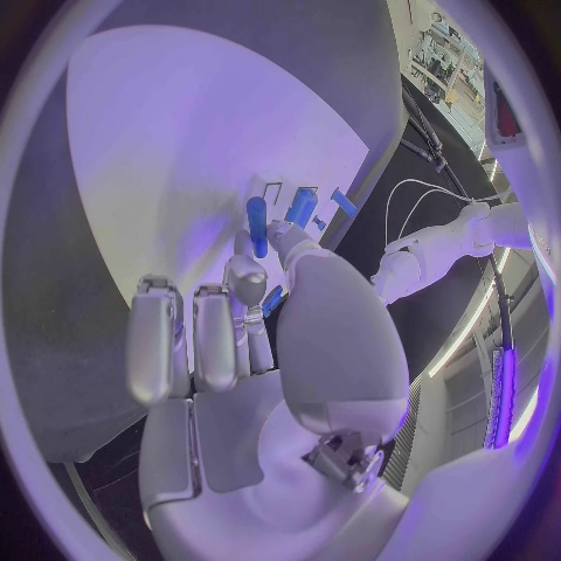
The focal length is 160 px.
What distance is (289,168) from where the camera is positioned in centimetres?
13.2

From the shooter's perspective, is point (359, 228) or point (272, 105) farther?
point (359, 228)

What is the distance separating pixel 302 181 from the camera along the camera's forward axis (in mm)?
161

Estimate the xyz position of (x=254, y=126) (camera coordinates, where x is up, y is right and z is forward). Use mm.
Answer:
(79, -13, 83)

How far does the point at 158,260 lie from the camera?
9.1cm

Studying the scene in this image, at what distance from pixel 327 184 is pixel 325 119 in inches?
3.80

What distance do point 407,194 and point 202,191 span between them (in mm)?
790

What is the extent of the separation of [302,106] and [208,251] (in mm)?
123

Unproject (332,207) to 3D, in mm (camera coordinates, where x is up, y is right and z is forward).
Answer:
(113, 112, 283)

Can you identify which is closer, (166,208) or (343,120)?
(166,208)

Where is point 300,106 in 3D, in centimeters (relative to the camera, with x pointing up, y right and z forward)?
(10.7, 2.0, 9.3)

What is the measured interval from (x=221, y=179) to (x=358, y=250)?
32.03 inches

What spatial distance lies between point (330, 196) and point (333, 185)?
0.066ft

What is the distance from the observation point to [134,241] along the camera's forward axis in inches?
2.77

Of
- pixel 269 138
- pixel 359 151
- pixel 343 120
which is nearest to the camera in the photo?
pixel 269 138

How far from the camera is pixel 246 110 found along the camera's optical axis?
72mm

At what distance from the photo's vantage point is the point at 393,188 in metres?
0.536

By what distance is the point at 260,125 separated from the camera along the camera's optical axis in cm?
8.5

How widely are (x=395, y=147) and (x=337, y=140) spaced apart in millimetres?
543

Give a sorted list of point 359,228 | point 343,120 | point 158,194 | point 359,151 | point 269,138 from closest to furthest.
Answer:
1. point 158,194
2. point 269,138
3. point 343,120
4. point 359,151
5. point 359,228

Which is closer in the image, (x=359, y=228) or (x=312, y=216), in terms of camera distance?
(x=312, y=216)

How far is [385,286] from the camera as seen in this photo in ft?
0.995

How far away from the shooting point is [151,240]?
7.9cm
